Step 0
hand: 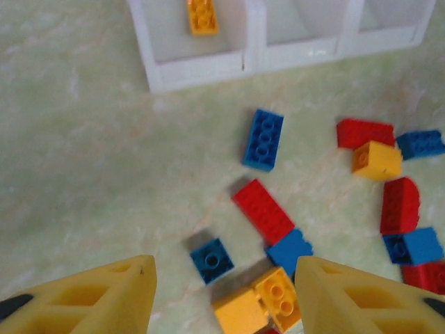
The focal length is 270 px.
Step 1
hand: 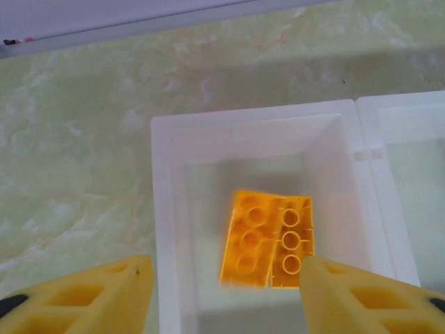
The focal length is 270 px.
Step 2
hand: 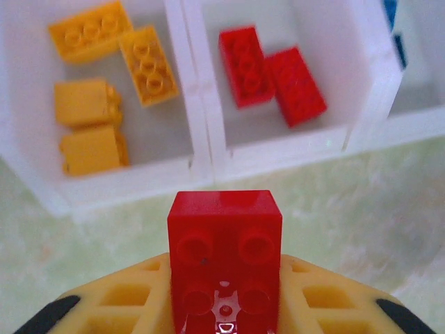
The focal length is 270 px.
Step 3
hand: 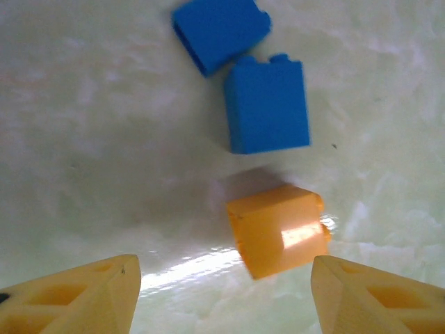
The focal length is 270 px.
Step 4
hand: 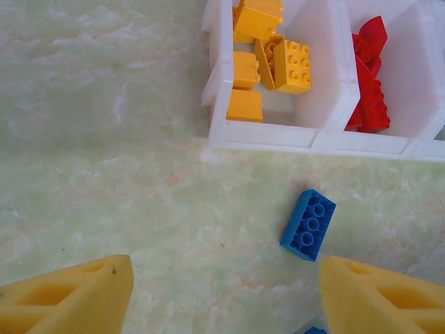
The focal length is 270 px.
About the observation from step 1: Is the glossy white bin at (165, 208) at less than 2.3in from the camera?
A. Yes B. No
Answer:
B
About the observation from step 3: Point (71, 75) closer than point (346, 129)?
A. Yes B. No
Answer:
A
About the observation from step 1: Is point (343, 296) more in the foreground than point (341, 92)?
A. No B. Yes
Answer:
B
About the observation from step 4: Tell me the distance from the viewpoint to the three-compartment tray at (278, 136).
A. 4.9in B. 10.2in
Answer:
B
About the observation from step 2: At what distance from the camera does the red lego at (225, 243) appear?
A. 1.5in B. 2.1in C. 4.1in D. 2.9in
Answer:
D
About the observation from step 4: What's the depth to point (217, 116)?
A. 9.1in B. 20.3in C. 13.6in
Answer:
A
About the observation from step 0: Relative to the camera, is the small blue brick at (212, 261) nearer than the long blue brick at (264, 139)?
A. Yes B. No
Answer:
A
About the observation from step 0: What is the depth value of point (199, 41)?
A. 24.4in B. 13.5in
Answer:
B
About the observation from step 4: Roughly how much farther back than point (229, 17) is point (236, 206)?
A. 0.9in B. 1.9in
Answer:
B
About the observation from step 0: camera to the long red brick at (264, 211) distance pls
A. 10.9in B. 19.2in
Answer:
A
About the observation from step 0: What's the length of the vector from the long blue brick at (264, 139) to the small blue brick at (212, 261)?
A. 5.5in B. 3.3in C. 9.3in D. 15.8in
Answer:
A
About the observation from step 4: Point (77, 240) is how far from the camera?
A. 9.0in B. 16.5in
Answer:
A
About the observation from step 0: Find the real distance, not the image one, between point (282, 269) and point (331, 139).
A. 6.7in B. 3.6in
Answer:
A
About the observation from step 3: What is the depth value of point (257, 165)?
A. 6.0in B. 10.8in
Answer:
A
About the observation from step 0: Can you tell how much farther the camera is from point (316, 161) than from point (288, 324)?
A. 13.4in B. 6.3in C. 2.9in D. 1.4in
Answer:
C
